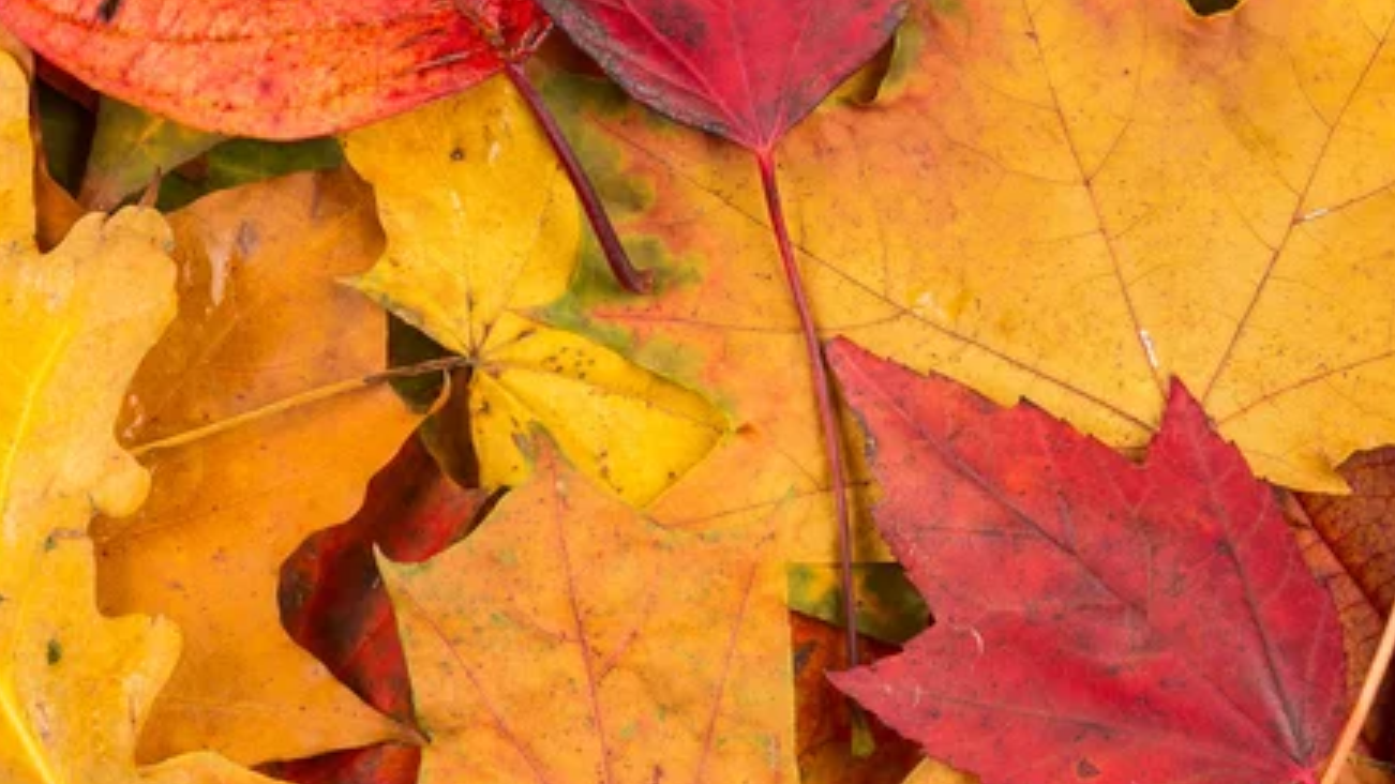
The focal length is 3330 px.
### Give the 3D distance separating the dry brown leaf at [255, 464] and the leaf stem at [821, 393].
6cm

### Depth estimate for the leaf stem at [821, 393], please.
32cm

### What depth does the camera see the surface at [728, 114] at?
32cm

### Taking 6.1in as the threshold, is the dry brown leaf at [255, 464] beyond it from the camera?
Yes

